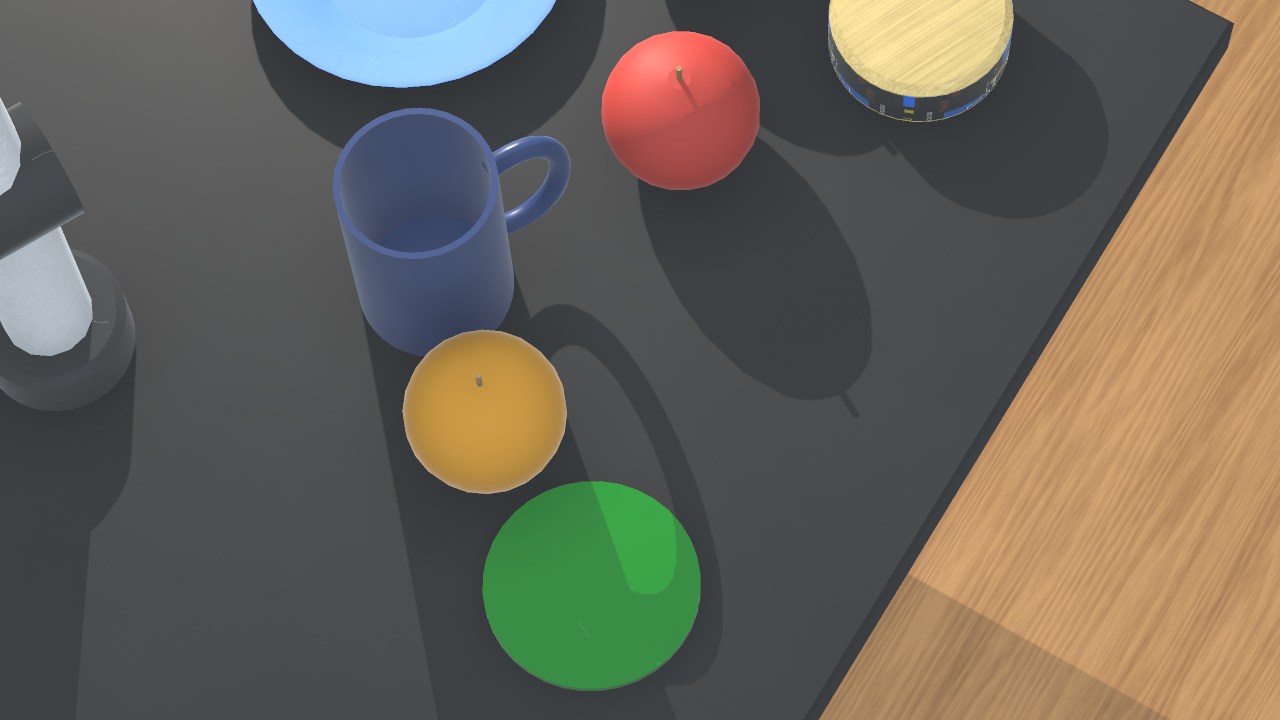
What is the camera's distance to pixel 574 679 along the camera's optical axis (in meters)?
1.665

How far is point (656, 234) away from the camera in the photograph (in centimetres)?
174.8

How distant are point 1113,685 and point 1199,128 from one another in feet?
1.261

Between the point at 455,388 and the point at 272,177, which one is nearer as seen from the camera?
the point at 455,388

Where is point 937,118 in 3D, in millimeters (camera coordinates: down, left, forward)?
(-112, -138, 1759)

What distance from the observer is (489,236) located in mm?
1646

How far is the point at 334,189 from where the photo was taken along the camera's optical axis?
1.637 meters

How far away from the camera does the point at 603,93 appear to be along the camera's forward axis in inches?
68.13

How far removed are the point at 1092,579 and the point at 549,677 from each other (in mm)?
766

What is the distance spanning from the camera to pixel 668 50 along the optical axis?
1.711 meters

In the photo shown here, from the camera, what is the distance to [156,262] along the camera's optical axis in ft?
5.742

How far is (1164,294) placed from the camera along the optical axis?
2431mm

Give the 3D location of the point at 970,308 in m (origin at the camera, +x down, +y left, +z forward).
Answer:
(-0.023, -0.150, 1.729)

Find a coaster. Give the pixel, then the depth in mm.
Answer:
(591,586), 1681 mm

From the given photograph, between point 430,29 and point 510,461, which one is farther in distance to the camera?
point 430,29

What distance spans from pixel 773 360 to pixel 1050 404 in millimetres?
712

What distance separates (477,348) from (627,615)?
0.444 ft
